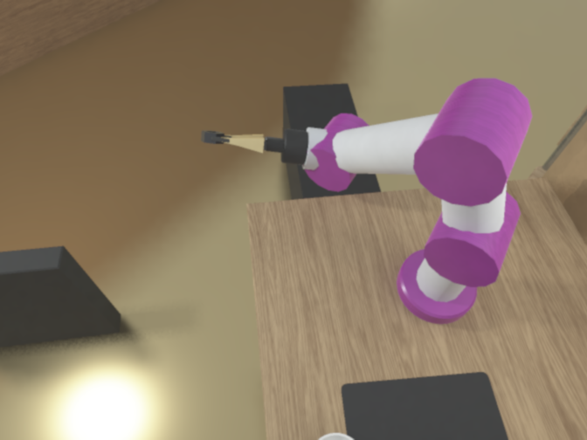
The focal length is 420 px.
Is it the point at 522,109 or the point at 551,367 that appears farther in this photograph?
the point at 551,367

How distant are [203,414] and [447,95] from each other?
2148 millimetres

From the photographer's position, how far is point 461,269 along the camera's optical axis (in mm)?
613

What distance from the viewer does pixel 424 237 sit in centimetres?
86.1

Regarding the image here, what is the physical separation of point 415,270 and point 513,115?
0.370 metres

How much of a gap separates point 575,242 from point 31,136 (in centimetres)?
242.0

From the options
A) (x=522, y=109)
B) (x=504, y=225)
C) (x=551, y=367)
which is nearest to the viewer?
(x=522, y=109)

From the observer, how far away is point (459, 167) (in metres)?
0.481

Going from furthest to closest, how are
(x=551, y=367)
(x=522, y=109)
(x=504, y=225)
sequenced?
(x=551, y=367) > (x=504, y=225) > (x=522, y=109)

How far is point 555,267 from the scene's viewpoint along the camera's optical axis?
829 millimetres

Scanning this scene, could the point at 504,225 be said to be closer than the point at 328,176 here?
Yes

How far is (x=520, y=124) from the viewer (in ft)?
1.585

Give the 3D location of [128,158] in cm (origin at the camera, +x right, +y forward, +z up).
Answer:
(-82.7, 216.9, 31.0)

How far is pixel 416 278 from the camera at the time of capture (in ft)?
2.523

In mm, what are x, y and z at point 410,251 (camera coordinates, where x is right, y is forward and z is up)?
(236, 841, -64)

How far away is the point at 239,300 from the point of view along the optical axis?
1756mm

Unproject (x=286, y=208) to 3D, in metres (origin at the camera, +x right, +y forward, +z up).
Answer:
(-0.014, 0.893, 0.025)

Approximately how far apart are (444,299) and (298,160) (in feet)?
1.226

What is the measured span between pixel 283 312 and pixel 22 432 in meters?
1.275

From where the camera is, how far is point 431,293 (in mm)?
736

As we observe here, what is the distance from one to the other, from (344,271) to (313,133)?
0.275m

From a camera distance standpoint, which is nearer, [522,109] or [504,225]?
[522,109]

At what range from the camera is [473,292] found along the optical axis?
75.6 centimetres
